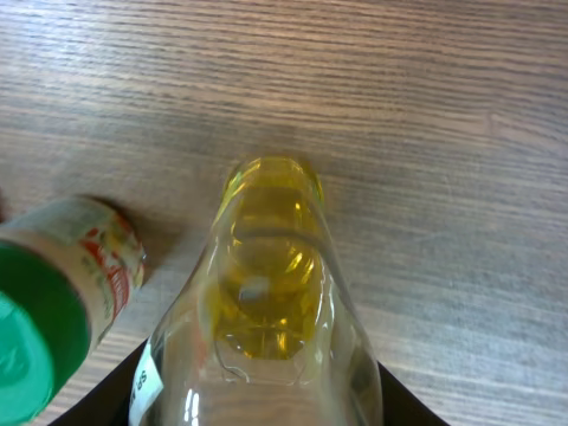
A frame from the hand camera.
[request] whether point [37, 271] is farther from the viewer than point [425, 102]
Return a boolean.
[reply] False
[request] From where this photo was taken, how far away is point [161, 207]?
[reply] About 18.8 centimeters.
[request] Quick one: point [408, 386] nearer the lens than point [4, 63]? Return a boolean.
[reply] False
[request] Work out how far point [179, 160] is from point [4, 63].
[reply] About 9.4 centimeters.
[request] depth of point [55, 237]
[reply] About 14.2 centimeters.
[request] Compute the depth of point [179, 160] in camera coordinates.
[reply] About 18.0 centimeters.
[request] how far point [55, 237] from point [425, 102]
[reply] About 16.2 centimeters.
